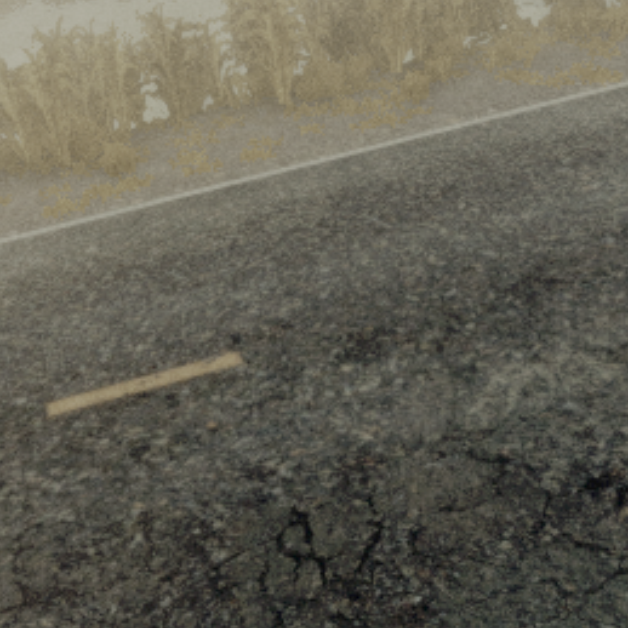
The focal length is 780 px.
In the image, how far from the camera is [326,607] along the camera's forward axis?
523 cm

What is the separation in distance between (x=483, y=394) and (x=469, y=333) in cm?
76

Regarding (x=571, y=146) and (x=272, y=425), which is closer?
(x=272, y=425)

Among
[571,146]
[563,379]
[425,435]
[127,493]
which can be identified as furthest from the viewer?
[571,146]

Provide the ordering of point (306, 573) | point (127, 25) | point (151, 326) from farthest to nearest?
1. point (127, 25)
2. point (151, 326)
3. point (306, 573)

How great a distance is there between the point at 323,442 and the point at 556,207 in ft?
13.8

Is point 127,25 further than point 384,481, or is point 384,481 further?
point 127,25

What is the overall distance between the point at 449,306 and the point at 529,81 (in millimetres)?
6400

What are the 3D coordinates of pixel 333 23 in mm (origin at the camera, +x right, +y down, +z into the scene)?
(302, -5405, 14278)

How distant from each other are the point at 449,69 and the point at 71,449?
9.29 metres

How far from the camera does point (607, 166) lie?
31.6ft

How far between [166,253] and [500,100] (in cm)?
606

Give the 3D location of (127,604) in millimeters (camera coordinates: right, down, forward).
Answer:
(-1261, 1900, 5190)

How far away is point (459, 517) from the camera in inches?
227

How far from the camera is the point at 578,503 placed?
587 cm

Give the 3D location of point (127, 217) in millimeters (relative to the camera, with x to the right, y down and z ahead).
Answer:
(-2400, -1236, 9576)

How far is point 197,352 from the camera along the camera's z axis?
717 centimetres

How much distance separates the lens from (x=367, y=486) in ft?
19.5

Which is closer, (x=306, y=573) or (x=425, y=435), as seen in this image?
(x=306, y=573)

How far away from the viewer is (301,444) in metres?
6.26

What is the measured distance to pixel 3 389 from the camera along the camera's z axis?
685cm

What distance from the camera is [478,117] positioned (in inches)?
455

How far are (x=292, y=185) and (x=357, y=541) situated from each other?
17.7 feet
